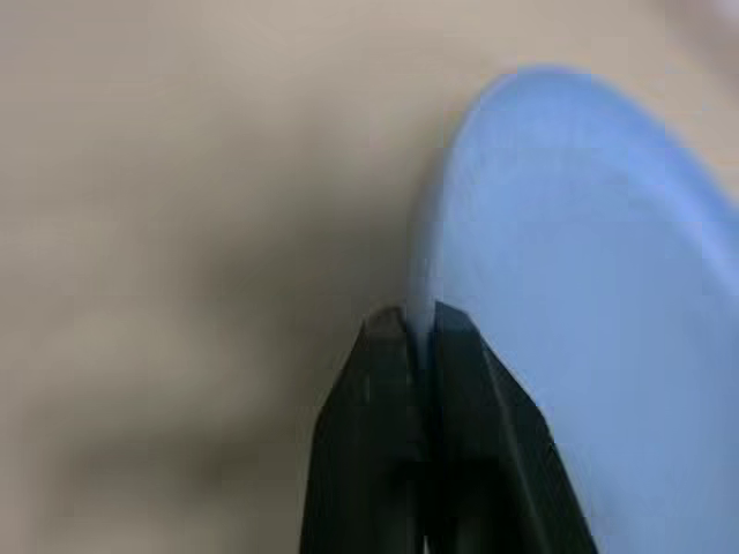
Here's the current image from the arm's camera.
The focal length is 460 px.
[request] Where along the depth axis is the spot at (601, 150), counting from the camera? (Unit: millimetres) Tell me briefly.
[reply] In camera coordinates, the spot at (601, 150) has a depth of 167 mm.
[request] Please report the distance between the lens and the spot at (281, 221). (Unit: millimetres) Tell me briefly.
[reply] From where the picture was taken, the spot at (281, 221) is about 113 mm away.
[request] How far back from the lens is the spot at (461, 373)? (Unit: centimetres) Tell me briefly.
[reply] Relative to the camera, the spot at (461, 373) sits at a depth of 7.0 cm.
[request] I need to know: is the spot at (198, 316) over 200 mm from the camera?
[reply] No.
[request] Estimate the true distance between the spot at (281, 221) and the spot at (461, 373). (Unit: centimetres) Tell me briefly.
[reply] Straight-line distance, the spot at (281, 221) to the spot at (461, 373): 6.3 cm.
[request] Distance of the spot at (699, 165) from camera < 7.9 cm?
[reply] No.
